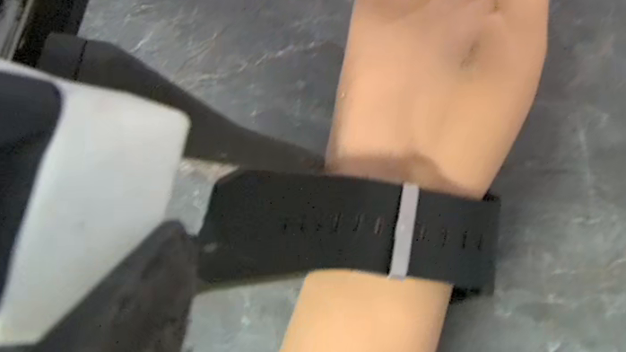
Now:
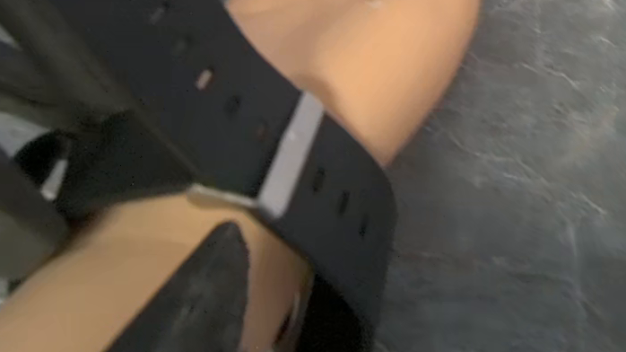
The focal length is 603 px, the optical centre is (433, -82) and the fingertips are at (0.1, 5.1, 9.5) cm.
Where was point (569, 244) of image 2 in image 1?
[580, 143]
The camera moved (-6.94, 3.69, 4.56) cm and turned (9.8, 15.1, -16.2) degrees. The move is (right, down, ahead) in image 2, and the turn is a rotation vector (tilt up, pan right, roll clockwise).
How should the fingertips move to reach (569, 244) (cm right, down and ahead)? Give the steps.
Same point in image 1: (580, 143)
Lens distortion: small
With the camera's turn undone = (580, 143) rotated by (-9.8, -15.1, 16.2) degrees = (337, 277)
Disparity in x = 337 - 569 = -232 px
Pixels from centre = 337 - 433 = -96 px
Depth = (focal length * move right - pixels from centre * move ahead) / disparity = (603 * (-6.94) - (-96) * 4.56) / (-232) = (-4184.82 - (-437.76)) / (-232) = -3747.06 / (-232) = 16.2 cm
Right of the camera: about 3.6 cm
Down from the camera: about 8.2 cm
Offset = (right, down, depth) - fingertips = (3.6, 8.2, 16.2) - (0.1, 5.1, 9.5) = (3.5, 3.1, 6.7) cm
Between the fingers? no
